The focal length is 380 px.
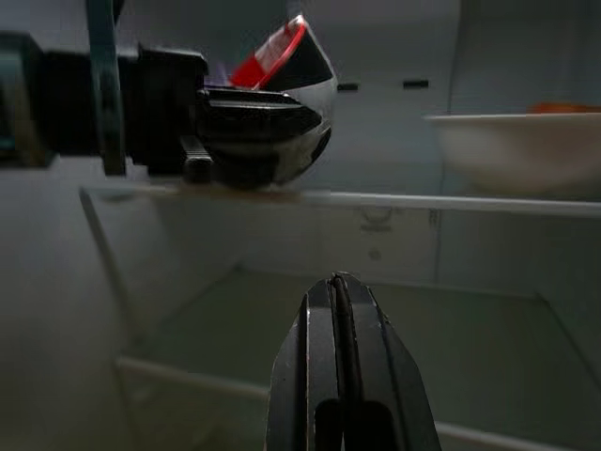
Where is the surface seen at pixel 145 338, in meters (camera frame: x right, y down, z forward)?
(-0.174, 0.133, 0.420)

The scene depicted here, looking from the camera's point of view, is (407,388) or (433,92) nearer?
(407,388)

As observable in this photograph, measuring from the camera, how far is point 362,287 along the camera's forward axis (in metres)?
0.094

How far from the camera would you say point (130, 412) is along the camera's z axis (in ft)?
1.327

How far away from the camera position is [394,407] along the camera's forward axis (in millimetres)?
67

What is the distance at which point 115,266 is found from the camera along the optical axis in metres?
0.381

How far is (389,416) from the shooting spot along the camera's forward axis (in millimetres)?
66

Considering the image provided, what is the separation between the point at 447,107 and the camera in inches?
20.42

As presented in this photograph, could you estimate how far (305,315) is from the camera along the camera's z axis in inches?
3.38

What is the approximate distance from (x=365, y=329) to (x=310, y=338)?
12mm

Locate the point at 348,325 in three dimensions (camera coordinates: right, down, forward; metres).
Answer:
(0.010, 0.023, 0.082)

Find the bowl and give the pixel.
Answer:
(282,56)

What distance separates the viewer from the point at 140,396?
16.38 inches

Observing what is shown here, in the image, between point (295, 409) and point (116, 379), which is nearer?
point (295, 409)

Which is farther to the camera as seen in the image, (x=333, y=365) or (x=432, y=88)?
(x=432, y=88)

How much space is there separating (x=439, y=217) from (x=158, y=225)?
363mm

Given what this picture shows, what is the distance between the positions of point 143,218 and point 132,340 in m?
0.131
